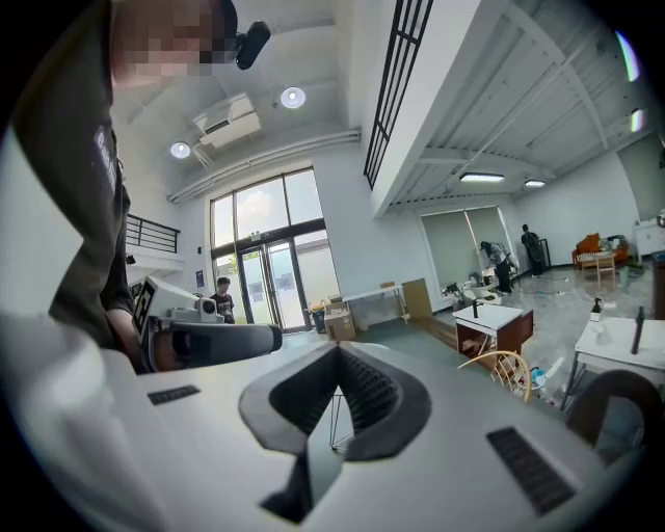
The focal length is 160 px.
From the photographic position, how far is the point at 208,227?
149.03 inches

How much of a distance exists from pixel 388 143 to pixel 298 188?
274.9cm

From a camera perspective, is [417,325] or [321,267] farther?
[321,267]

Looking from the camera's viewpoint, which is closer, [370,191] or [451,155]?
[451,155]

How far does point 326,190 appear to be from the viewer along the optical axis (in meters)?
3.62

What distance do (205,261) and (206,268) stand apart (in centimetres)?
20.2

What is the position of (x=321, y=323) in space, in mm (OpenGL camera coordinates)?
(-315, -1272, -3212)

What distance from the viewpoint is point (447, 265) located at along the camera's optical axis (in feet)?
11.52

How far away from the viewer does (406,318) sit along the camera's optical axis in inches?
122.35

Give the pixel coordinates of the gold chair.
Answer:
(514, 369)

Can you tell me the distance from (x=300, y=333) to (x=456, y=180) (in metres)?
4.42

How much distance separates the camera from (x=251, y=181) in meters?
3.91

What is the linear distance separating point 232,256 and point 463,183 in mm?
6003

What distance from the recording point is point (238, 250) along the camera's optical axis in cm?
373.9

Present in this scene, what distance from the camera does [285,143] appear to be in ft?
11.21

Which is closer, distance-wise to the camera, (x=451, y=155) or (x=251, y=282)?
(x=451, y=155)

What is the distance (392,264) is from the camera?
340.2cm

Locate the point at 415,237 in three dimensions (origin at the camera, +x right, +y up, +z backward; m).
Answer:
(1.868, 0.633, -3.473)
